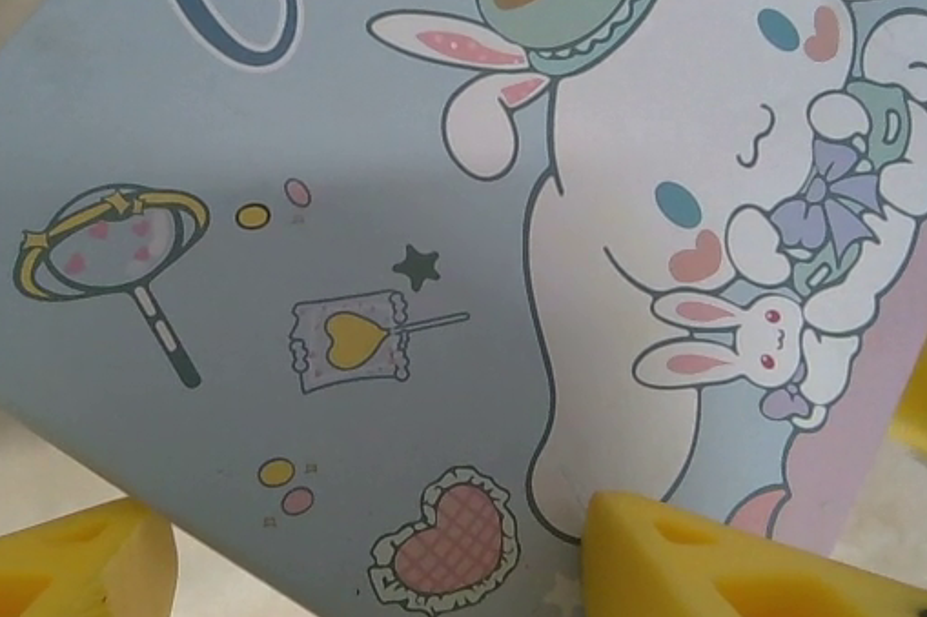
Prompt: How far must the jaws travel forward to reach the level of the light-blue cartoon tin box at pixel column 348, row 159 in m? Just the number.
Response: 0.02

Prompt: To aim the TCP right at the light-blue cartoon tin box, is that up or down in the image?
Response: up

